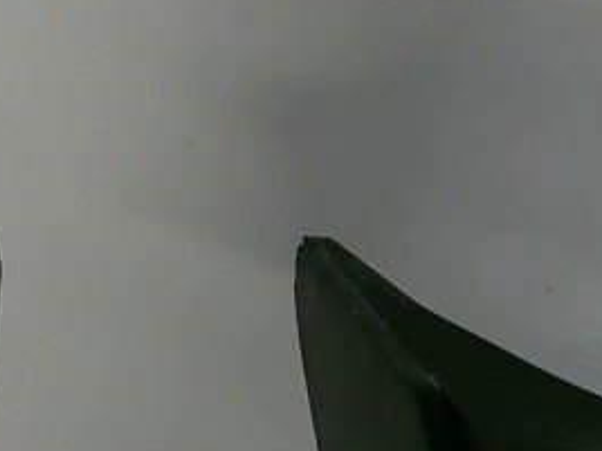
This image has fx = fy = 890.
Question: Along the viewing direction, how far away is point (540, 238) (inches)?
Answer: 9.6 in

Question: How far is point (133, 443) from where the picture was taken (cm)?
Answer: 31.5 cm

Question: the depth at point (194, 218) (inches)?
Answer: 10.9 in

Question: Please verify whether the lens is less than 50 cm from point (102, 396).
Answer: yes

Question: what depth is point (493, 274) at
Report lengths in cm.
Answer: 25.0 cm

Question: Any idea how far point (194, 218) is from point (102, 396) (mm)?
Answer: 81 mm

